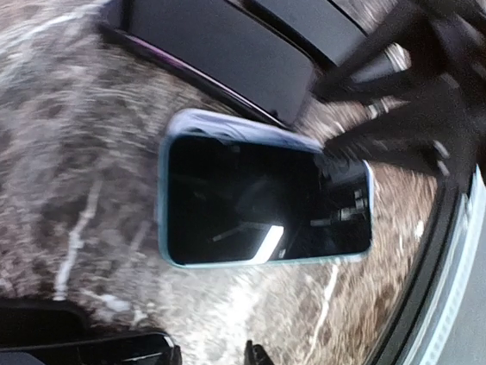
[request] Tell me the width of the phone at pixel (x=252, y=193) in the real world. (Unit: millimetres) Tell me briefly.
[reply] Somewhere near 80 millimetres.
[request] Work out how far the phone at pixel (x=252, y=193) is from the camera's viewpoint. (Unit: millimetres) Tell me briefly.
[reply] Looks like 160 millimetres.
